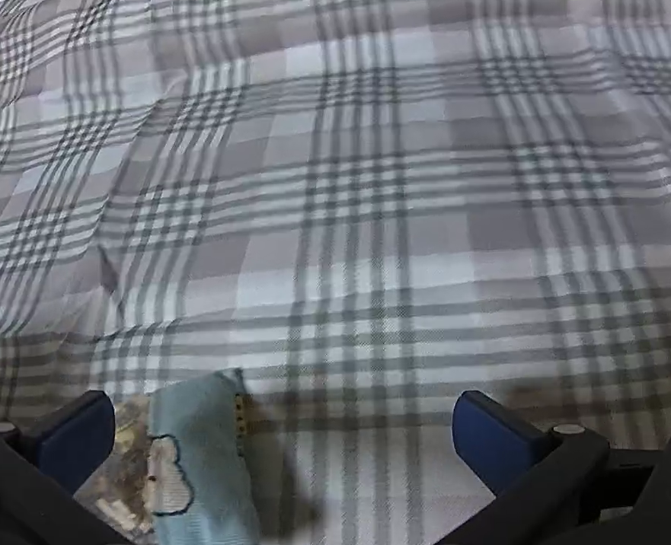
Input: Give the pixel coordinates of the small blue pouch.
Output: (206, 473)
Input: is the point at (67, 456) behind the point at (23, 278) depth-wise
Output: No
